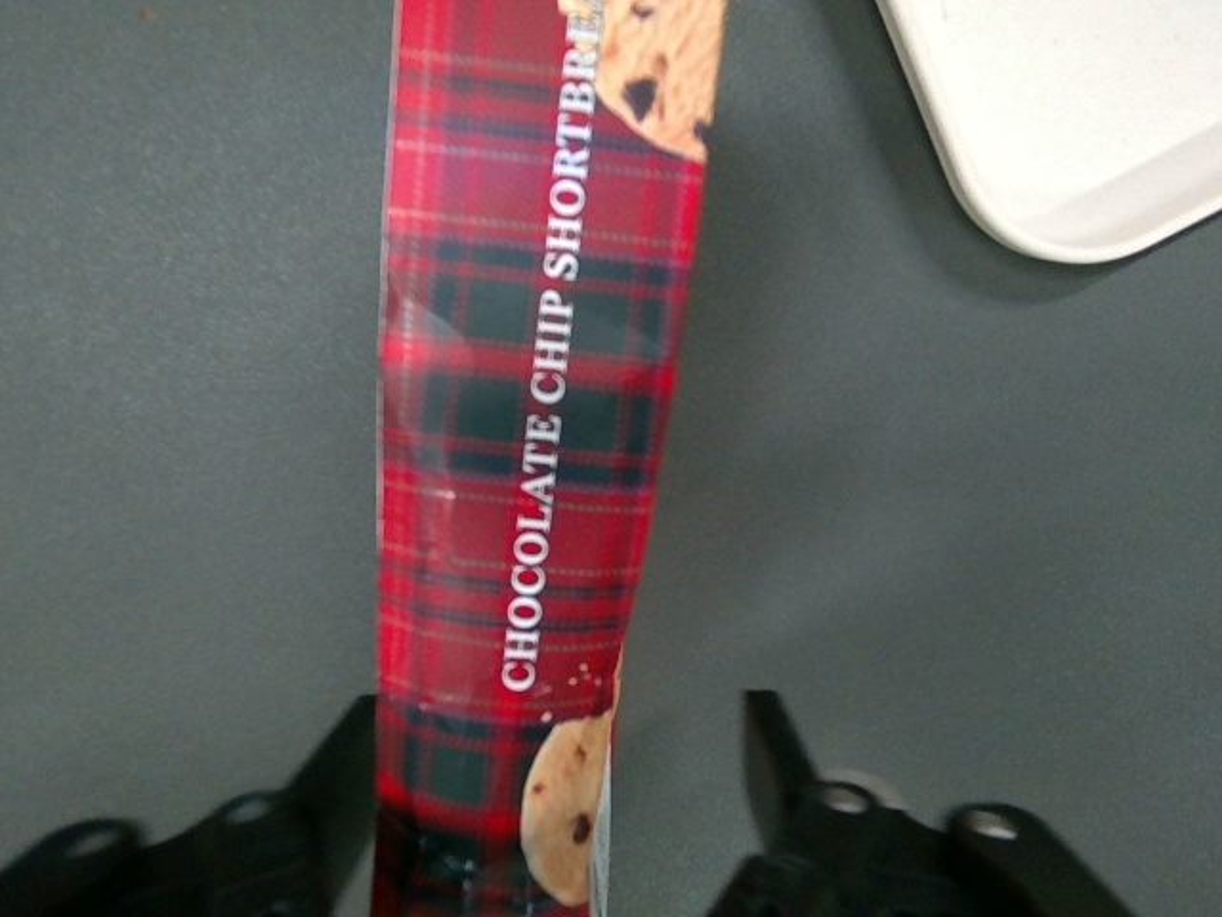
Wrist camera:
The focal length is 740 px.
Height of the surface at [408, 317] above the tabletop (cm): 8
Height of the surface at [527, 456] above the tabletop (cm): 8
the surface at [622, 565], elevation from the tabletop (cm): 8
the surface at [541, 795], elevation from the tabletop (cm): 8
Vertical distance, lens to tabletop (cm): 18
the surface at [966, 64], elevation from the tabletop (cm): 0
